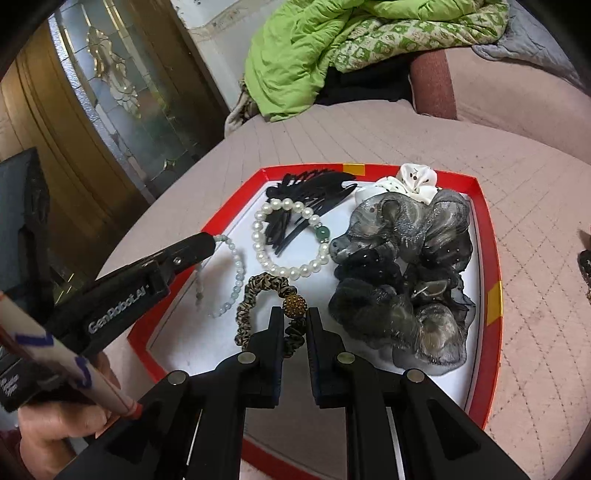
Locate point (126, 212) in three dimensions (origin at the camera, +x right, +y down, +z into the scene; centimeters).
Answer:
(-64.6, -16.5, 70.5)

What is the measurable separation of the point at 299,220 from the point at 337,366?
146 mm

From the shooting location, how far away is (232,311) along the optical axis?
18.0 centimetres

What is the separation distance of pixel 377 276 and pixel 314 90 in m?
0.58

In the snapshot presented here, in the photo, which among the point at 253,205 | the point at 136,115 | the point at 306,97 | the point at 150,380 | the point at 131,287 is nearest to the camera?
the point at 131,287

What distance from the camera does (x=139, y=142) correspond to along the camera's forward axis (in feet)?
2.20

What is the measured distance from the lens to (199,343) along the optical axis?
170 millimetres

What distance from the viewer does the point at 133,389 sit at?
0.529 feet

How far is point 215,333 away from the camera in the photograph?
0.562 ft

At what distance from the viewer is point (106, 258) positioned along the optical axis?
0.67m

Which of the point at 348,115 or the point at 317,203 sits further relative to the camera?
the point at 348,115

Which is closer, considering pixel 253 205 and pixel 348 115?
pixel 253 205

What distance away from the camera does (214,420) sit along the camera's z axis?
0.05m

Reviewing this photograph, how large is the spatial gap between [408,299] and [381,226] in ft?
0.14

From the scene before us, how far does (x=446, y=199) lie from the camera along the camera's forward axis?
0.355ft

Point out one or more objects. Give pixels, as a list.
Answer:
- red tray (494,259)
- pale bead bracelet (232,273)
- leopard hair tie (259,295)

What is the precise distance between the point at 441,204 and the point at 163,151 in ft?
3.27

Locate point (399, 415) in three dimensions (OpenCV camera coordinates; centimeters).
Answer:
(3.7, 5.5, 5.7)
